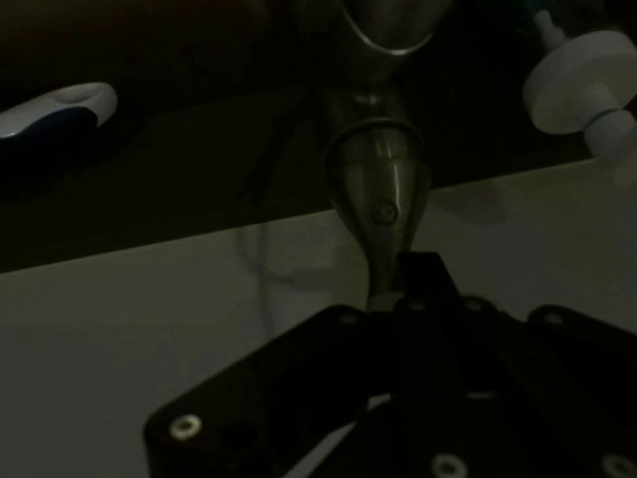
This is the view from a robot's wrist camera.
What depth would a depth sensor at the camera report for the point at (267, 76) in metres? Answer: 0.357
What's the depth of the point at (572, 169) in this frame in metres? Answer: 0.330
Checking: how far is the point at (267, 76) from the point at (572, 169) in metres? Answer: 0.225
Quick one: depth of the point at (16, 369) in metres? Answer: 0.322
